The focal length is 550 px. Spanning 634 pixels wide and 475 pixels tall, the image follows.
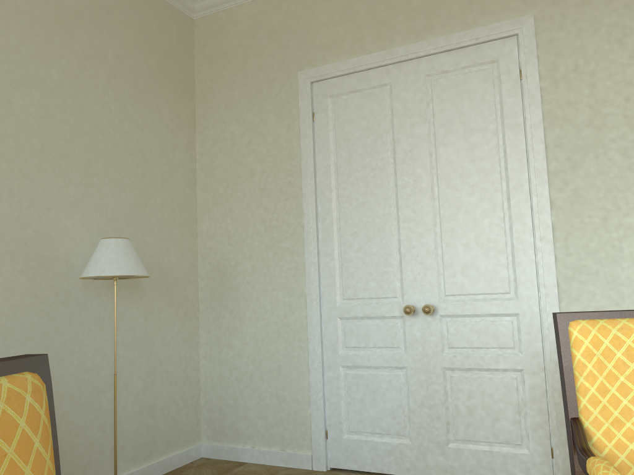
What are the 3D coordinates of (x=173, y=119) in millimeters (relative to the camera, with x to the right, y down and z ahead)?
(-1102, -907, 4202)

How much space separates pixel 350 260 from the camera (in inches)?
148

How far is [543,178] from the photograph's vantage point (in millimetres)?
3224

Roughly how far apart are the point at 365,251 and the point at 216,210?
1.29 m

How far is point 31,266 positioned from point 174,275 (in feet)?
3.82

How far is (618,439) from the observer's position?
1.63 metres

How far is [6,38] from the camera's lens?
3012 mm

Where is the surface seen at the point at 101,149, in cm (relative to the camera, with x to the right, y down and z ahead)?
(-139, -57, 355)

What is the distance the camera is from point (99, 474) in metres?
3.32

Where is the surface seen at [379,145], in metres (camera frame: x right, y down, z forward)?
(0.43, -0.63, 3.73)

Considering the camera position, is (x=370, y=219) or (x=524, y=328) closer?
(x=524, y=328)

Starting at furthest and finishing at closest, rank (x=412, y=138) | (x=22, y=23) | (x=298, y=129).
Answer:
(x=298, y=129), (x=412, y=138), (x=22, y=23)

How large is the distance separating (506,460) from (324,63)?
2.87 meters

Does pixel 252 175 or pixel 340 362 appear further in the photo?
pixel 252 175

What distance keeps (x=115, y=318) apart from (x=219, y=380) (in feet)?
4.15

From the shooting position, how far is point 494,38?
135 inches

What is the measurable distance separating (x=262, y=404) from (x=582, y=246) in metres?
2.38

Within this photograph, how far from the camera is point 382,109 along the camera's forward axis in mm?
3748

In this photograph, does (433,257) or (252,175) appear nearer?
(433,257)

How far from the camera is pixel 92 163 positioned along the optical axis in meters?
3.47

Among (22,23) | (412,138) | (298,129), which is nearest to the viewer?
(22,23)

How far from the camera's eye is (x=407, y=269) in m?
3.57

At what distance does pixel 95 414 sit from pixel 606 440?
2818 millimetres
